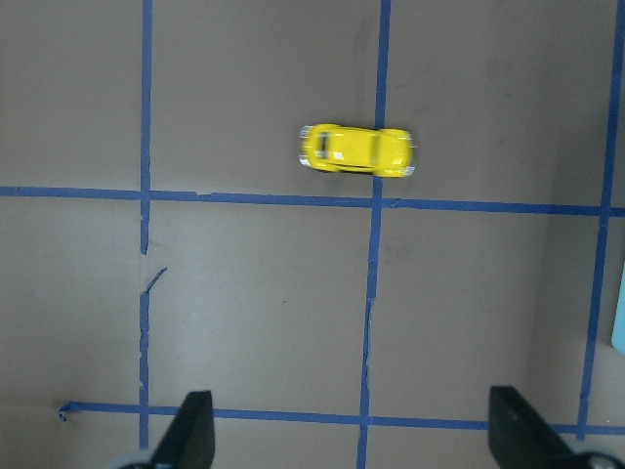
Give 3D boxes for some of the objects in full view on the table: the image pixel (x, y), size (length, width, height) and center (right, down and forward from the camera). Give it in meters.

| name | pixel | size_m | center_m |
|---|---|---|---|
| yellow toy car | [328, 148] | [0.115, 0.047, 0.021] | [0.045, -0.086, 0.461] |

